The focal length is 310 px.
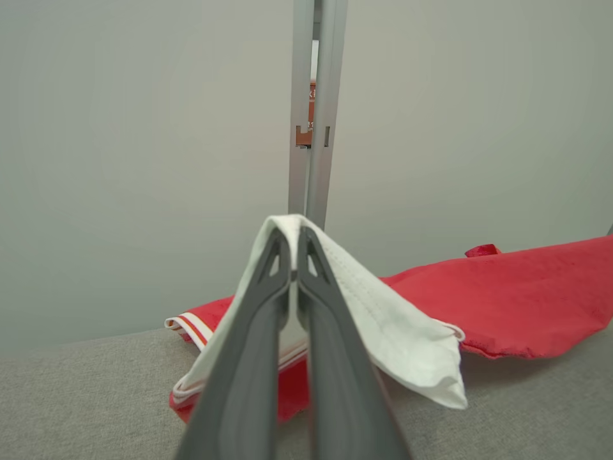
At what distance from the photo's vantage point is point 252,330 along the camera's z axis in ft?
0.217

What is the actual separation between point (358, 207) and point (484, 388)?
15.89 inches

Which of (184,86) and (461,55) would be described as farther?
(461,55)

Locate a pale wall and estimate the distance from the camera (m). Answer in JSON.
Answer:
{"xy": [66, 159], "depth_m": 0.413}

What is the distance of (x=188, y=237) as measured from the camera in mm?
524

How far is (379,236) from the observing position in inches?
25.88

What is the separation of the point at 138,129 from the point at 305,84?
0.856ft

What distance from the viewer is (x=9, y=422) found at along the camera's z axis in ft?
0.609

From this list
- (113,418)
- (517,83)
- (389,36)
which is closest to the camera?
(113,418)

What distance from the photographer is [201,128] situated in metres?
0.455

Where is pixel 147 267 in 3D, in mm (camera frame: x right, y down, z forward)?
(-276, 65, 523)

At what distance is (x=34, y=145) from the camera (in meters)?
0.392

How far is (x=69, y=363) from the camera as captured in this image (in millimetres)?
236

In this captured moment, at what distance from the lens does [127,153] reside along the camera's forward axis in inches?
17.16

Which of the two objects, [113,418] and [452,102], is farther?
[452,102]

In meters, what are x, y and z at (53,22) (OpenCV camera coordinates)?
(-0.315, -0.260, 0.343)

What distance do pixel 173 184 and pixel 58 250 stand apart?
0.213 m

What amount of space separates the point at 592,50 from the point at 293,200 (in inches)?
27.61
